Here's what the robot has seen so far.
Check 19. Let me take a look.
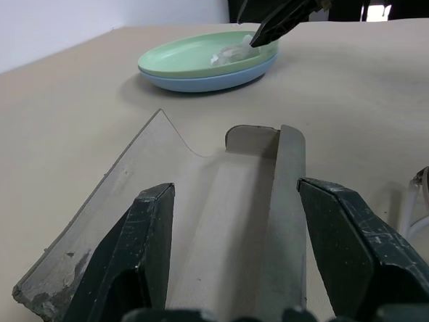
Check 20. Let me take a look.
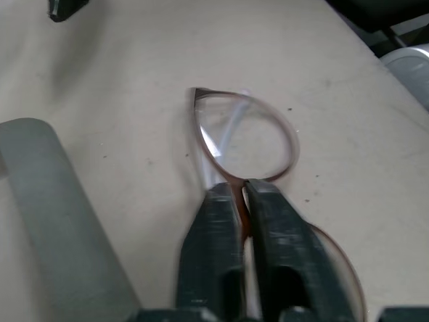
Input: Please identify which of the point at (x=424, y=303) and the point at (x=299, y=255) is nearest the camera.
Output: the point at (x=299, y=255)
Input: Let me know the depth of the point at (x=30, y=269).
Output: 12.2 centimetres
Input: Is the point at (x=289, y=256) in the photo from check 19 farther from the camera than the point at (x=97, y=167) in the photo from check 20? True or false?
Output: false
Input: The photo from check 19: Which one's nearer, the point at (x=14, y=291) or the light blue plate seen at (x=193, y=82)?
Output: the point at (x=14, y=291)
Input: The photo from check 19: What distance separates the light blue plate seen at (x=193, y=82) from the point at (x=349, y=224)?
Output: 28.8 centimetres
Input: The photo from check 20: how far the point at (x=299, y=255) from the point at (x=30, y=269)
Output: 11.8 centimetres
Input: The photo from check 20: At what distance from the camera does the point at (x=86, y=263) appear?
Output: 9.2 centimetres
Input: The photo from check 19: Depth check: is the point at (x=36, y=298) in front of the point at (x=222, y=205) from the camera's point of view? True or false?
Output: true
